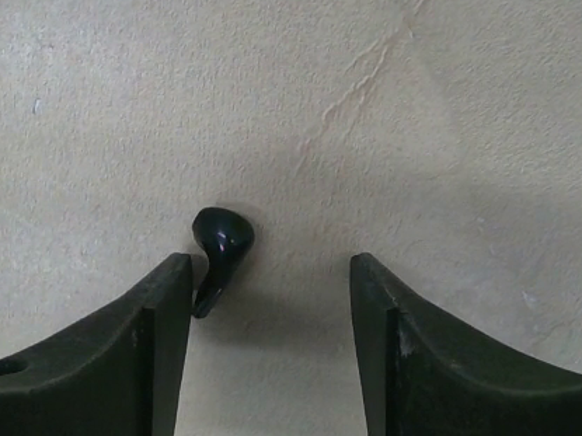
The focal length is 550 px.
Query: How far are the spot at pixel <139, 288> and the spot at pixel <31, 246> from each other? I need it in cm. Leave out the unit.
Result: 5.3
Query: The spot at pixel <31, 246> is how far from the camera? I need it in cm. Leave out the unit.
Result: 15.1
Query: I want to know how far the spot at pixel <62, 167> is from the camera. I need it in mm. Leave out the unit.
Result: 145
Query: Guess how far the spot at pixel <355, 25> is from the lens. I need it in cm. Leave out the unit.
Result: 13.6
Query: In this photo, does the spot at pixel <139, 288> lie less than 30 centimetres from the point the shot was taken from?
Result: Yes
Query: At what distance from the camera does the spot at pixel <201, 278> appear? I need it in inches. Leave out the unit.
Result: 6.1
